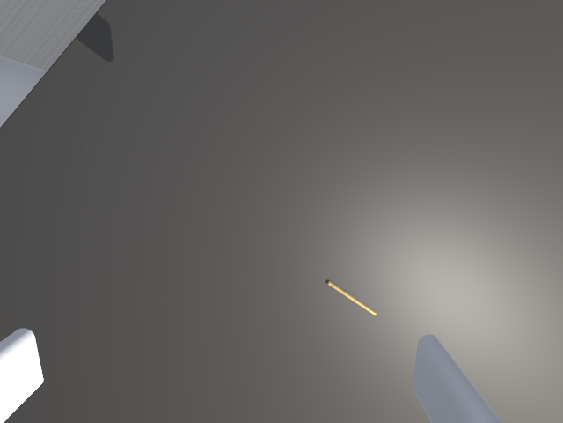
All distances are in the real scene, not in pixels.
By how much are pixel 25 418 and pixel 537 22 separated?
0.533 meters

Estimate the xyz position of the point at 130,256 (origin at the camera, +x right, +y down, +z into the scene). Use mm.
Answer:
(-124, 36, 248)

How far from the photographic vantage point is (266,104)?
8.77 inches

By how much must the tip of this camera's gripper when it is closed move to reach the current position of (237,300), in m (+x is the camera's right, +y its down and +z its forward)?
(-0.022, 0.035, 0.172)

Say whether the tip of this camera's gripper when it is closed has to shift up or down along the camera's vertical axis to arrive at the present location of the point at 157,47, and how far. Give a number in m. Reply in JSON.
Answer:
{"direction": "up", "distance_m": 0.157}

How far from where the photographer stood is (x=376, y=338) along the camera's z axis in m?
0.265

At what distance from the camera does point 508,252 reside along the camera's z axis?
0.248 m

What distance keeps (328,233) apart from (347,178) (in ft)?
0.153

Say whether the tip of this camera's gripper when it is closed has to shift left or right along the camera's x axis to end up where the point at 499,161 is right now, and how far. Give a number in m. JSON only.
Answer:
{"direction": "right", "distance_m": 0.182}

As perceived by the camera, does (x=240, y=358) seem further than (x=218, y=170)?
Yes

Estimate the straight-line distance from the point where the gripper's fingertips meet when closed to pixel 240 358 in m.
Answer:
0.206

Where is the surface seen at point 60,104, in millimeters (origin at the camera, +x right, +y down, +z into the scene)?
(-163, -79, 223)

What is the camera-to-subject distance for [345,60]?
0.710ft

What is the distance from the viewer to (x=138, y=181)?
235 millimetres

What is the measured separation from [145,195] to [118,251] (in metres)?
0.054

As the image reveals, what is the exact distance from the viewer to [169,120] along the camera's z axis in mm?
225

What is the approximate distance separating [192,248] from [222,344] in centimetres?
9.0

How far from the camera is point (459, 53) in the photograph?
216 millimetres

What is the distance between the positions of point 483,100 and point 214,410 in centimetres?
34.4

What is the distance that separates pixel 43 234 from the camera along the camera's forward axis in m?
0.244

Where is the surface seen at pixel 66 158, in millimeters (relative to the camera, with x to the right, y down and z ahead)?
(-164, -41, 231)

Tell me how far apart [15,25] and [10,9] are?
0.028m

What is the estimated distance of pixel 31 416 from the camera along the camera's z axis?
0.282m
